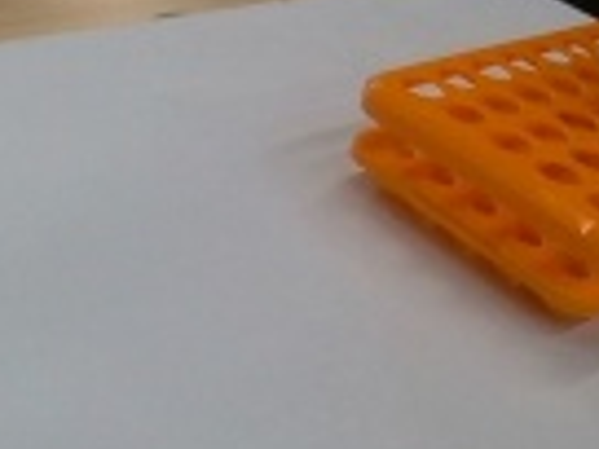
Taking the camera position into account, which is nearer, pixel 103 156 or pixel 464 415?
pixel 464 415

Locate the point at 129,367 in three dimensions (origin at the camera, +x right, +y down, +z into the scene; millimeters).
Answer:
(-53, 45, 292)

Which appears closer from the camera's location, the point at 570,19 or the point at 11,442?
the point at 11,442

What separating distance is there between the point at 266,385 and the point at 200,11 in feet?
1.121

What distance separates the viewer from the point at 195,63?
1.569ft

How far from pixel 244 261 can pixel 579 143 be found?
0.448ft

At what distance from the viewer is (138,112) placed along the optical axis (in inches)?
16.82

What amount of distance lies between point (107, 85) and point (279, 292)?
15.6 cm

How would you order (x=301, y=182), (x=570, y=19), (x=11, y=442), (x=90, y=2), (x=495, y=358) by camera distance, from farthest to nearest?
(x=570, y=19) > (x=90, y=2) > (x=301, y=182) > (x=495, y=358) > (x=11, y=442)

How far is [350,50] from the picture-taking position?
529 mm

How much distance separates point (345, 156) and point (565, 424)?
0.165m

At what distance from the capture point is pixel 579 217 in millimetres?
332

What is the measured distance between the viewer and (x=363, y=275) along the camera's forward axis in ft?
1.184

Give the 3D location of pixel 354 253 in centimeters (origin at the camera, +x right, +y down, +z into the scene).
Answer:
(2.0, 1.2, 37.3)

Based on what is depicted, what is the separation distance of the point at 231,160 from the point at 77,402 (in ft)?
0.524

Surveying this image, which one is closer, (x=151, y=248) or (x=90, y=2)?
(x=151, y=248)

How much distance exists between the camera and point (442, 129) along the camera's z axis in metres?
0.367

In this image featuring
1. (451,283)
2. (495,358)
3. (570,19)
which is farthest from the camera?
(570,19)

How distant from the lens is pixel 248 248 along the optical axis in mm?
359

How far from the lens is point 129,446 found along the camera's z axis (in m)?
0.266

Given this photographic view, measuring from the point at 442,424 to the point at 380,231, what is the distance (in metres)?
0.106

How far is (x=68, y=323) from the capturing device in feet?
0.994

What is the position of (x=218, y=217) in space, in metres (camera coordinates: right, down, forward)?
(-0.032, -0.002, 0.371)
